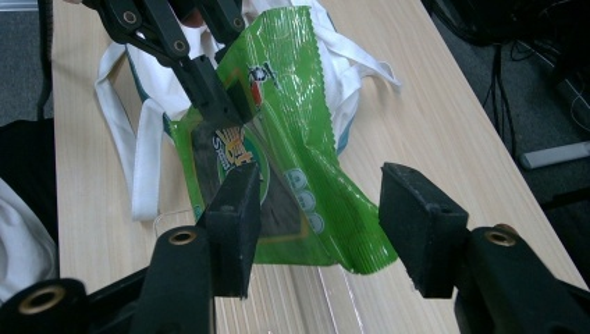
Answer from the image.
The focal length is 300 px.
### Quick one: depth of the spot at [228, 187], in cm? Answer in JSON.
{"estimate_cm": 8.4}

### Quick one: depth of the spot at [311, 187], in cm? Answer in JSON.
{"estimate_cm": 12.3}

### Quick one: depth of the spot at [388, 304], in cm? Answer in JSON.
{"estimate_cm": 34.3}

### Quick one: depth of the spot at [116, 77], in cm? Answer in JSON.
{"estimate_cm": 38.7}

